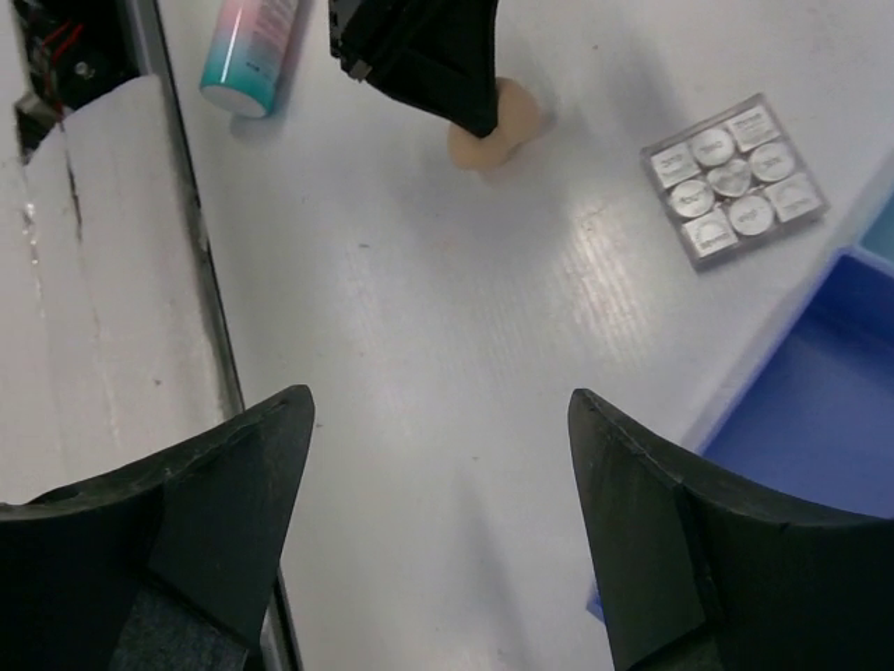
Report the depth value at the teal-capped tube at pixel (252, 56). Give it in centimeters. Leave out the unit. 34.6
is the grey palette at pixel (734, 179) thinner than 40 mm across no
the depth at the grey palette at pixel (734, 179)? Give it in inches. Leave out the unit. 10.8
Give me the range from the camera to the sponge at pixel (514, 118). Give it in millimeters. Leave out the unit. 291
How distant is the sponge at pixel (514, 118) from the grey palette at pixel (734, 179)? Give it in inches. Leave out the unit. 4.6
